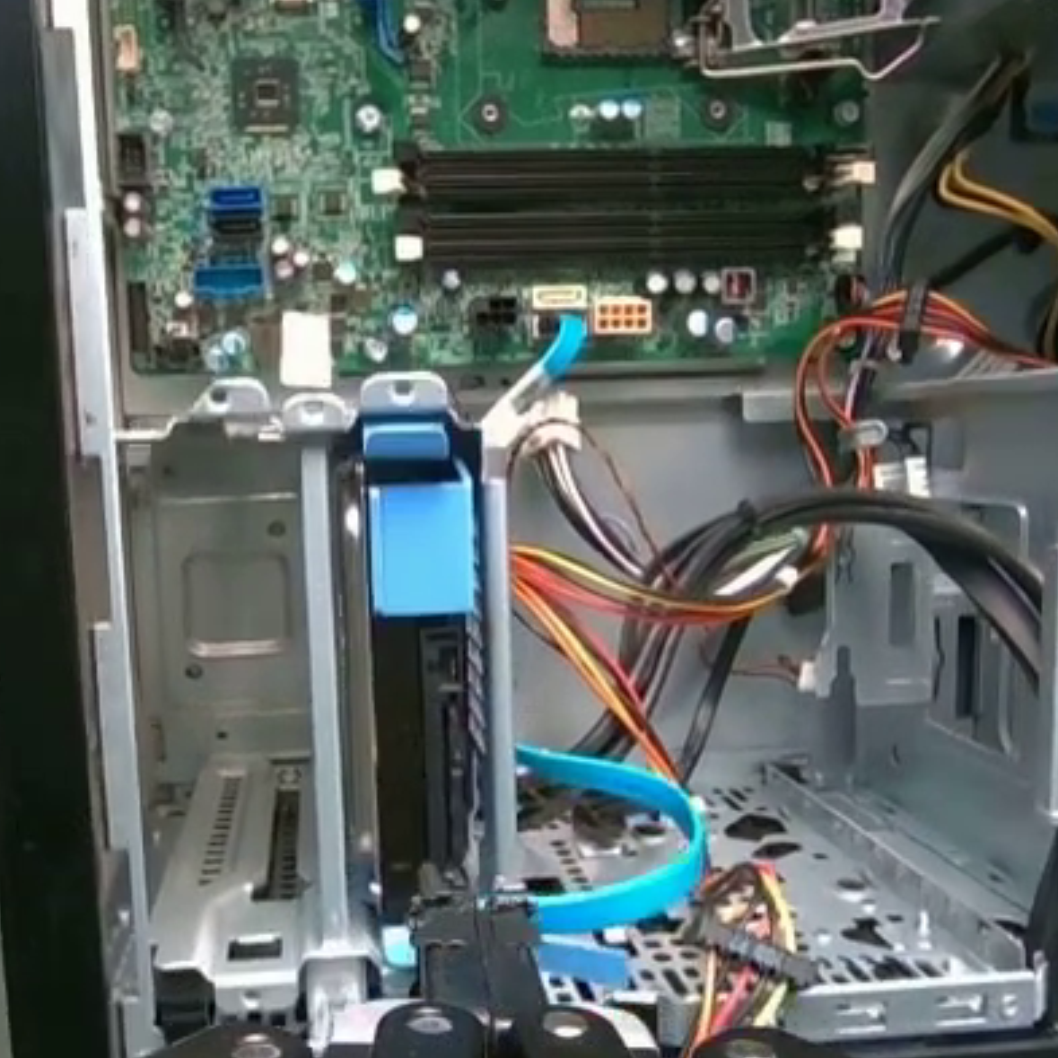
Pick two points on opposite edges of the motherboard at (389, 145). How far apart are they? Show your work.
Actual size ≈ 24.0 cm
Opposite edges: (117, 145), (857, 145)
Size in pixels = 857 − 117 = 740 px
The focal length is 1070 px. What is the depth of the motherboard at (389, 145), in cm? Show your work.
Distance from the camera = focal length × actual size / size in pixels = 1070 × 24.0 / 740 = 34.7 cm
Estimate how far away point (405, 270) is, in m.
0.34
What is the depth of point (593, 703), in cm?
37.4
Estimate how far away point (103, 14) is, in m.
0.33
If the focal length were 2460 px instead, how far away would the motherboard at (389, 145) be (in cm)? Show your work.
Distance from the camera = focal length × actual size / size in pixels = 2460 × 24.0 / 740 = 79.8 cm
